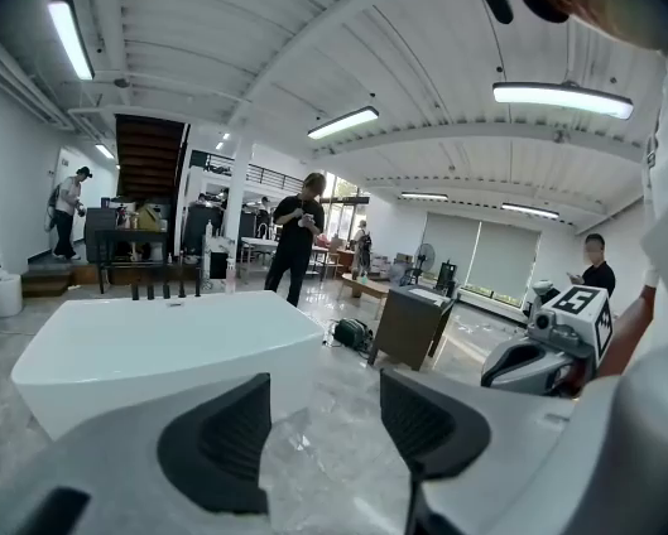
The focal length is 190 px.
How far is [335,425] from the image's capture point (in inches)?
37.68

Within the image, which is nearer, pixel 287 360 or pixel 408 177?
pixel 287 360

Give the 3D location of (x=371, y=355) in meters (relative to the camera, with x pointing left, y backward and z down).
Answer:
(-0.367, -1.680, 0.827)

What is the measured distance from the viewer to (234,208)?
3.018 metres

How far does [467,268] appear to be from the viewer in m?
5.138

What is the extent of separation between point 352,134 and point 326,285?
9.969ft

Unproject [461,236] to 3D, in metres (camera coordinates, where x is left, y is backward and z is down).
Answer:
(-3.845, -5.220, -0.979)

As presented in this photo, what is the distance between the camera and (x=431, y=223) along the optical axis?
18.962 ft

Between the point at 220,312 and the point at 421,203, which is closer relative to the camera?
the point at 220,312

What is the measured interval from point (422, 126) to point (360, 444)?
11.386 ft

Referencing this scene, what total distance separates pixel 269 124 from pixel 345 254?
3.524m

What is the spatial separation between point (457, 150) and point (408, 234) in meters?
3.763

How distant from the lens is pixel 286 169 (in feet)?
27.999

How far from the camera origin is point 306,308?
2.835 meters

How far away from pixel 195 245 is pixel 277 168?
270.42 inches

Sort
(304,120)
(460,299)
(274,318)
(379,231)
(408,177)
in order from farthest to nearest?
(379,231)
(460,299)
(408,177)
(304,120)
(274,318)

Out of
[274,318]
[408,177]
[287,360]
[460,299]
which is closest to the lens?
[287,360]

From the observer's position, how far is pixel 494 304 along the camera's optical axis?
4.576 metres

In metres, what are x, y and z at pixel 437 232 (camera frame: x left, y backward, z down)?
(-3.275, -5.678, -1.130)

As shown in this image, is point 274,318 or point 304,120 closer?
point 274,318

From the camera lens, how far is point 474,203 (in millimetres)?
4674

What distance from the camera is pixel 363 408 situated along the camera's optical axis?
1.136 metres

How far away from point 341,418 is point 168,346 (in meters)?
1.082
